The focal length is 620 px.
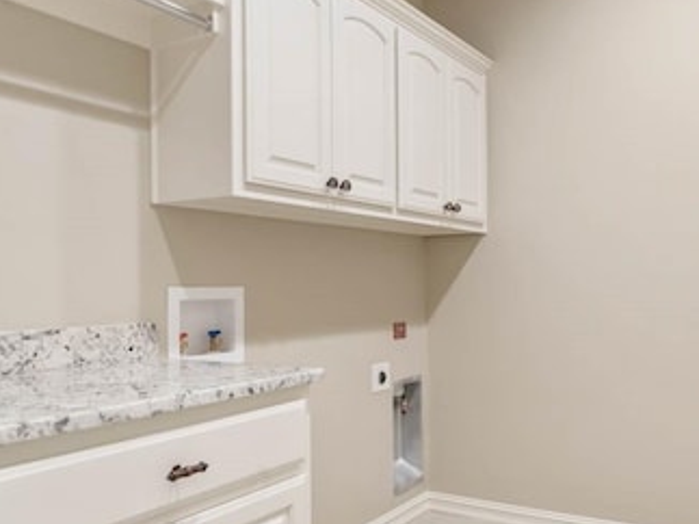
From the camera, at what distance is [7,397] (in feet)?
4.42

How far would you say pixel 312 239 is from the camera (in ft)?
8.13

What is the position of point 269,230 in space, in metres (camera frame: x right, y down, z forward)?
(-0.26, -0.11, 2.31)

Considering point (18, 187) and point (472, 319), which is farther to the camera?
point (472, 319)

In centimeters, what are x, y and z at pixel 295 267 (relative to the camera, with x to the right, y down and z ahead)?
(-18, 2, 240)

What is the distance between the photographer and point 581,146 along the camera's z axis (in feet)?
8.57

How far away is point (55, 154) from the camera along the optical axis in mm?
1779

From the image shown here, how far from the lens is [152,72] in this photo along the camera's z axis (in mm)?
1968

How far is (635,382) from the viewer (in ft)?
8.00

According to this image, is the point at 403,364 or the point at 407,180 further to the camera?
the point at 403,364

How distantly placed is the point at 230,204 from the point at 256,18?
20.9 inches

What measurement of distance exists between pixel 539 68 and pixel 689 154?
80 cm

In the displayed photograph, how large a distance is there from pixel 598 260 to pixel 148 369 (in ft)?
5.89

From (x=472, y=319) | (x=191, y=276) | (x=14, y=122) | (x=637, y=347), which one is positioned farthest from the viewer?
(x=472, y=319)

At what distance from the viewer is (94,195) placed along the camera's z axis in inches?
72.8

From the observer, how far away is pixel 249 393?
1.40m

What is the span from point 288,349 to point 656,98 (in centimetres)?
179

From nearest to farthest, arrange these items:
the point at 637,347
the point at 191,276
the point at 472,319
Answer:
the point at 191,276, the point at 637,347, the point at 472,319

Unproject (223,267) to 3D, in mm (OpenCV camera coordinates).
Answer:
(-381, 21, 2152)

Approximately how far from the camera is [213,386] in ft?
4.45

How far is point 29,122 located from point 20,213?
23 cm

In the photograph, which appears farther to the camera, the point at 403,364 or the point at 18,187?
the point at 403,364

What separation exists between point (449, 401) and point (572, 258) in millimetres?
933
